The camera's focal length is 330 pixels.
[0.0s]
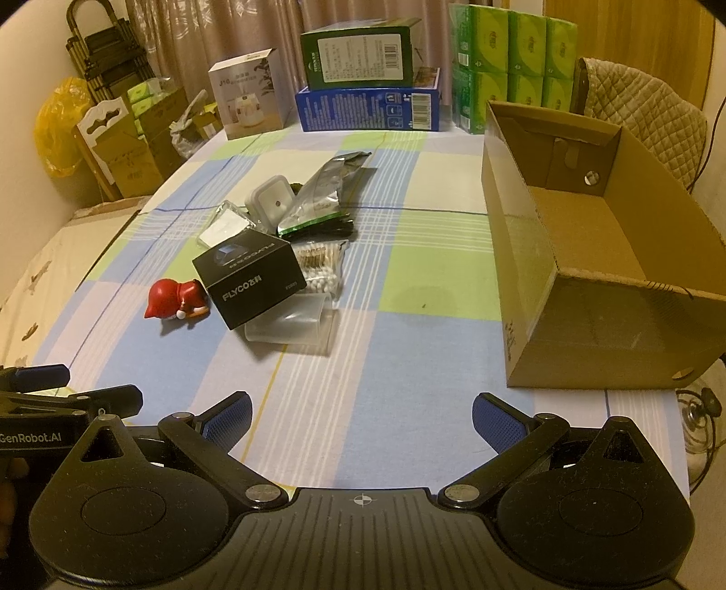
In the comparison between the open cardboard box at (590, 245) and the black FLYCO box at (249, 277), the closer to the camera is the black FLYCO box.
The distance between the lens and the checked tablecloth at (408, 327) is 31cm.
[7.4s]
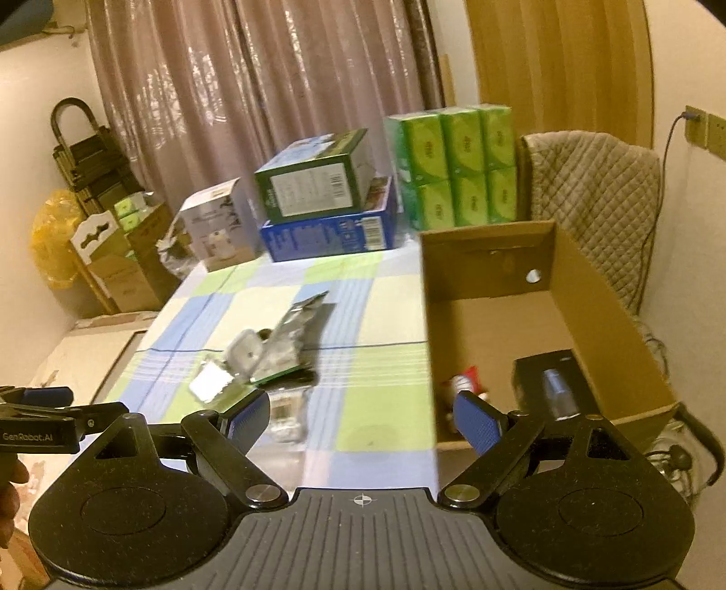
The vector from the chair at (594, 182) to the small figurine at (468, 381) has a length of 66cm.
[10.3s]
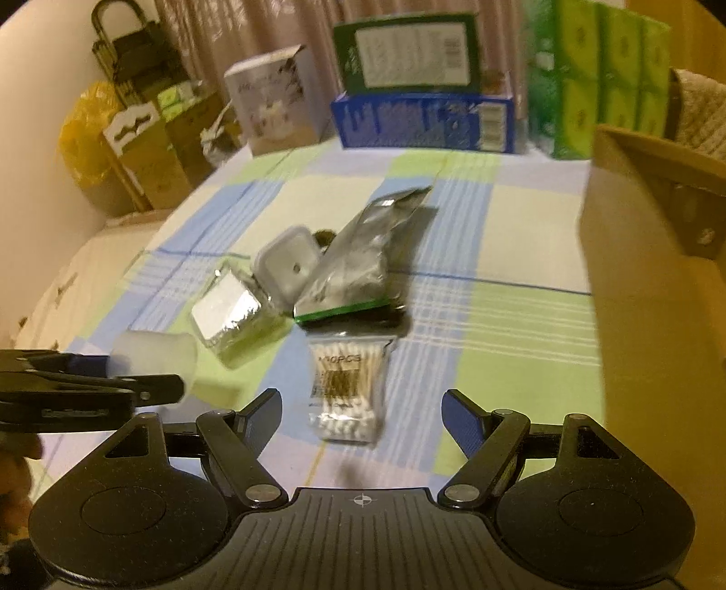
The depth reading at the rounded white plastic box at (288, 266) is 29cm.
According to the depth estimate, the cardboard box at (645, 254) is 14cm from the camera.
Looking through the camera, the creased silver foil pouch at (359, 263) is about 26cm away.
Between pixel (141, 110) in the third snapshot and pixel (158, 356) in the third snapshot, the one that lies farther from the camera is pixel (141, 110) in the third snapshot.
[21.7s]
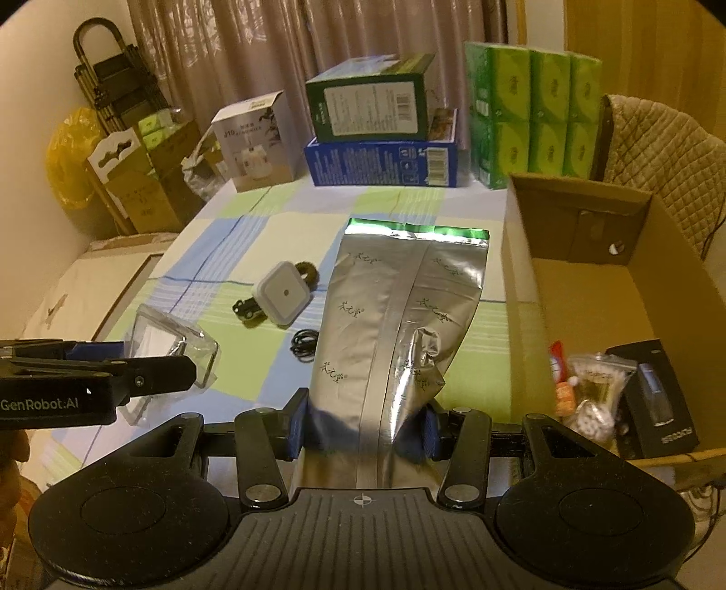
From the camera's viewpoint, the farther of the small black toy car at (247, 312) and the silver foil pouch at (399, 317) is the small black toy car.
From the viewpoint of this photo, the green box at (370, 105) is 49cm away.
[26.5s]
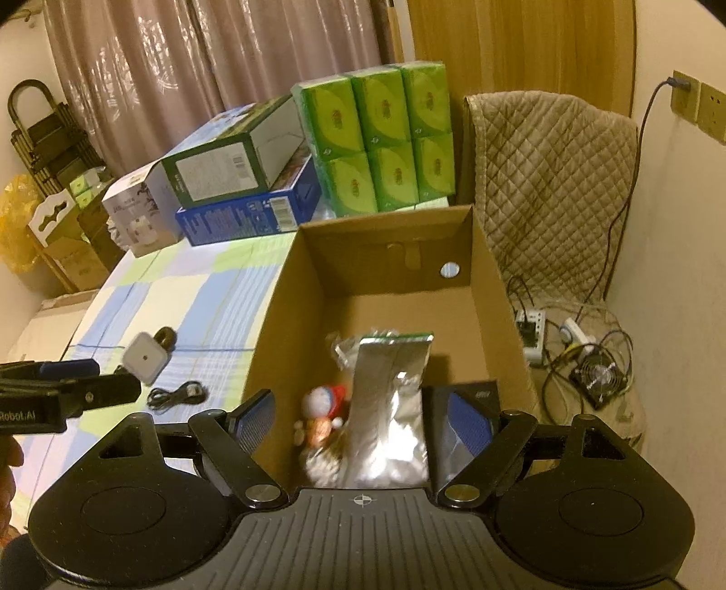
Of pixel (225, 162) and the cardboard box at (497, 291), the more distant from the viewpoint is pixel (225, 162).
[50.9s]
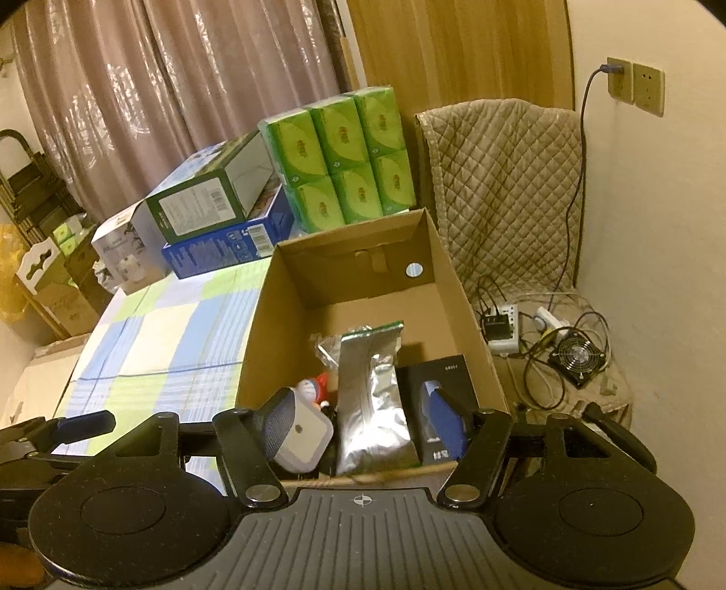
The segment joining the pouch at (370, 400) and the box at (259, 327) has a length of 14cm.
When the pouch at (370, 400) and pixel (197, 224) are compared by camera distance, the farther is pixel (197, 224).
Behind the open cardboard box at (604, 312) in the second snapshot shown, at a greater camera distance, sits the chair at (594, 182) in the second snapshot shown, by 32cm.
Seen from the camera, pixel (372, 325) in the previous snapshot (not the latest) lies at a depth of 44cm.
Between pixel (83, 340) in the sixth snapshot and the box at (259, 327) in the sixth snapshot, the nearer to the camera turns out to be the box at (259, 327) in the sixth snapshot.
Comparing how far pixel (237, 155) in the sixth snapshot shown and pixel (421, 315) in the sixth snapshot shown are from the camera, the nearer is pixel (421, 315) in the sixth snapshot shown.
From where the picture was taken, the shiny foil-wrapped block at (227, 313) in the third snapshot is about 27cm away.
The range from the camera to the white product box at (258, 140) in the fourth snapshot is 59cm.
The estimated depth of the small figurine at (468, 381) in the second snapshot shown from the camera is 36cm.
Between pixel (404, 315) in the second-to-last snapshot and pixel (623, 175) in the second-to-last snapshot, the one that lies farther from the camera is pixel (623, 175) in the second-to-last snapshot.
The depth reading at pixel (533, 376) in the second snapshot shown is 34cm.
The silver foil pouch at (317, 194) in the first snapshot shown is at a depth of 38cm.
